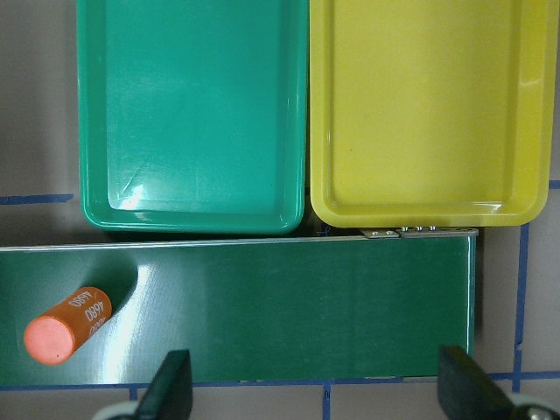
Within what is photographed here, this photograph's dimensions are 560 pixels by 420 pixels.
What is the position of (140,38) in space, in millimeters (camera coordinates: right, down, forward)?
(-161, -195, 462)

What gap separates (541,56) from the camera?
438 mm

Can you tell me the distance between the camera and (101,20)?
1.492ft

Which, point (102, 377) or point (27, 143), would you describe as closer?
point (102, 377)

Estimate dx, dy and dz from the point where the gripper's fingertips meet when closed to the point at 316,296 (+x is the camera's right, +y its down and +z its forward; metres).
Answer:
(0.024, 0.032, 0.262)

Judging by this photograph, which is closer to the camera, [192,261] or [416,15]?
[192,261]

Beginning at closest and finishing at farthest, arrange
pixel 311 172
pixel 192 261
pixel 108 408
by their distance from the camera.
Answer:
pixel 192 261 < pixel 311 172 < pixel 108 408

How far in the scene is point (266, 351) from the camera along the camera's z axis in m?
0.43

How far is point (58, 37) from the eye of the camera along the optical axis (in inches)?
18.36

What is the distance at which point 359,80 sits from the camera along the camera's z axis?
1.526 ft

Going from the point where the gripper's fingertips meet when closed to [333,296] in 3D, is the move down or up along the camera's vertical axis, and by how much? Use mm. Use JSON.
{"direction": "down", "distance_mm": 32}

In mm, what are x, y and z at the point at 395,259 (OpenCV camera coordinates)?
(116, 51, 417)

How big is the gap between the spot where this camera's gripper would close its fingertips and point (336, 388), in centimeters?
39.2

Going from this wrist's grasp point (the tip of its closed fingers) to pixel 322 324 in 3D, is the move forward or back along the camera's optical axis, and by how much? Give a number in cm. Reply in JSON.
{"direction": "forward", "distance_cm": 26.6}

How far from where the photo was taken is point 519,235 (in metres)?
0.49

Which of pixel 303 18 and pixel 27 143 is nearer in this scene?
pixel 303 18

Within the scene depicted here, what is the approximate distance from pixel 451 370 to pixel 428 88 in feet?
1.31

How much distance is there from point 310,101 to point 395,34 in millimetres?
126

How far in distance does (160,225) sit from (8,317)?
0.18m

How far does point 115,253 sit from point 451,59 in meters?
0.42

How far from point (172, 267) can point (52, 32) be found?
0.31 metres

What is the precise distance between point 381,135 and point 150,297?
0.31 metres

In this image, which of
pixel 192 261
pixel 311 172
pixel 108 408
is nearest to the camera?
pixel 192 261

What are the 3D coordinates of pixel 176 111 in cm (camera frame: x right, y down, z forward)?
(-12.2, -11.4, 47.1)

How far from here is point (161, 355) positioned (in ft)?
1.42

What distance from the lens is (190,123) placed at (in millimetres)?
473

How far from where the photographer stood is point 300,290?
42.2 cm
